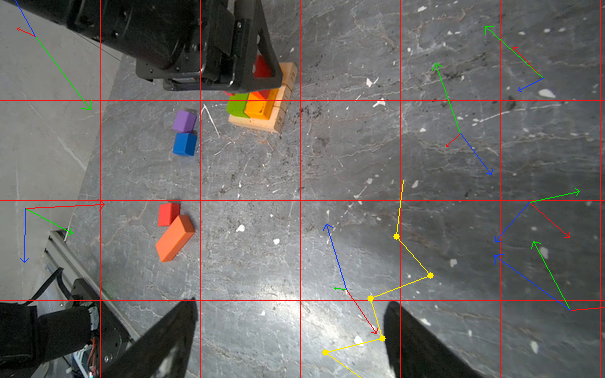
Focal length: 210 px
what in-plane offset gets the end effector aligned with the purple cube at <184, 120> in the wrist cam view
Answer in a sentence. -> The planar move that aligns the end effector with the purple cube at <184, 120> is 15.3 centimetres to the left and 2.9 centimetres up.
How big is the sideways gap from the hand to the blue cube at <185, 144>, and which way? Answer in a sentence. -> Seen from the wrist camera, the blue cube at <185, 144> is offset from the fingertips by 14.7 centimetres to the left.
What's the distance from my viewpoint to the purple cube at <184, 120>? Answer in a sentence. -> The distance from the camera to the purple cube at <184, 120> comes out to 31.9 centimetres.
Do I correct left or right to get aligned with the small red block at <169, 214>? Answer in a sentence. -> Relative to my fingers, the small red block at <169, 214> is on my left.
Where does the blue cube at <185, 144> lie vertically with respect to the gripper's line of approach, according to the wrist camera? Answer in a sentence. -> Looking through the wrist camera, the vertical separation between the gripper's forward line and the blue cube at <185, 144> is 0.2 centimetres up.
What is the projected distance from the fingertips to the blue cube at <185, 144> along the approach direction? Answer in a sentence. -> The along-axis distance from the fingertips to the blue cube at <185, 144> works out to 24.3 centimetres.
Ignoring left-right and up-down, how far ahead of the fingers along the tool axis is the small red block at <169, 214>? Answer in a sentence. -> Projected onto the approach axis, the distance from the fingertips to the small red block at <169, 214> comes to 19.4 centimetres.
